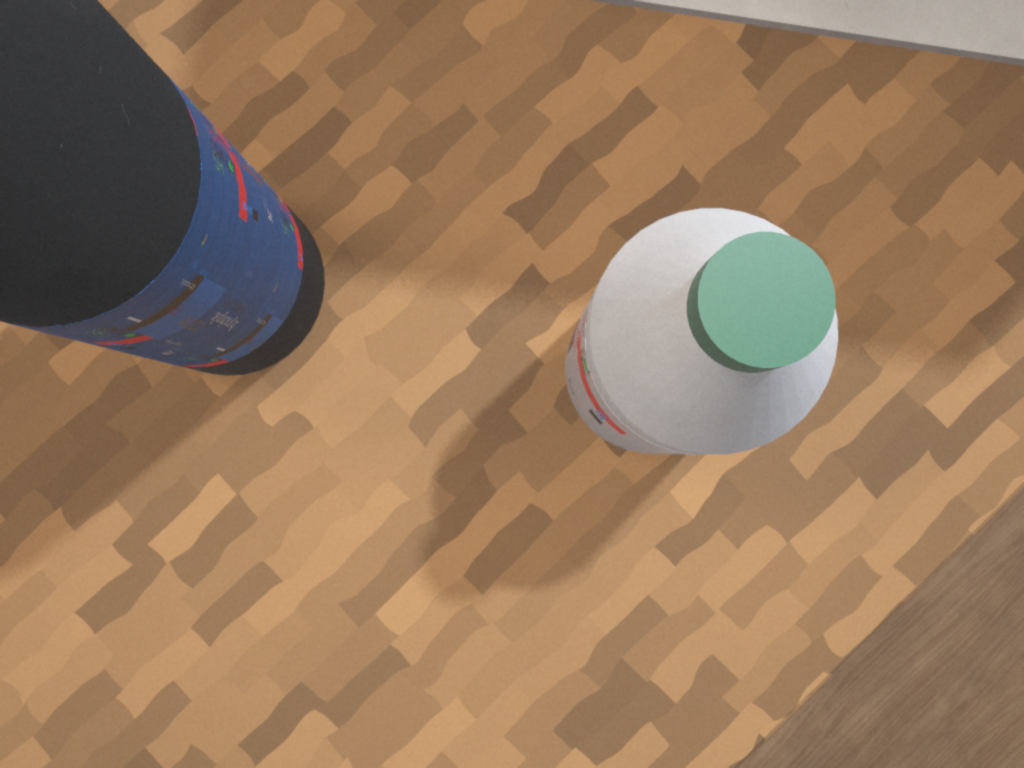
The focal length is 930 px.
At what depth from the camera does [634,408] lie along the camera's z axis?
0.248 m

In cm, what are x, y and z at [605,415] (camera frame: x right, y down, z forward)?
(2.9, 1.0, 29.1)

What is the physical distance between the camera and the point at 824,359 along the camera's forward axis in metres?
0.244

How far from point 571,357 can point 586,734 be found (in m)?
0.151

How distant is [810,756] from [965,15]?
32.84 inches

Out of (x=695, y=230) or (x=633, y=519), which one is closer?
(x=695, y=230)

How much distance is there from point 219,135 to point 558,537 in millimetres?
198

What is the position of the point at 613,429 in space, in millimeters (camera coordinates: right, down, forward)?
(33, 15, 305)

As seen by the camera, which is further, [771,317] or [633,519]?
[633,519]

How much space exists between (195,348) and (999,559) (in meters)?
0.972

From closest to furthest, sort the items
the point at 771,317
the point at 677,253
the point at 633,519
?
the point at 771,317 < the point at 677,253 < the point at 633,519

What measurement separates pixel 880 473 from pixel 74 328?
0.297 meters

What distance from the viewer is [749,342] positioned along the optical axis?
0.201 meters

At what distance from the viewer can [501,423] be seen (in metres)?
0.373

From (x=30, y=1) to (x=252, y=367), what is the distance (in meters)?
0.201

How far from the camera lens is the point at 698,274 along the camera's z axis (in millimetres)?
209

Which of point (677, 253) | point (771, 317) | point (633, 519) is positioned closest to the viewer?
point (771, 317)

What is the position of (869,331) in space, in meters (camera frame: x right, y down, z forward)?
(0.145, -0.021, 0.375)

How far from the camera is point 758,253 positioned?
0.663 ft

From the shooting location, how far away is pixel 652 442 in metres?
0.267

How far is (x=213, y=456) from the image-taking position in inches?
14.63

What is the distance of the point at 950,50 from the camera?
38.0 cm
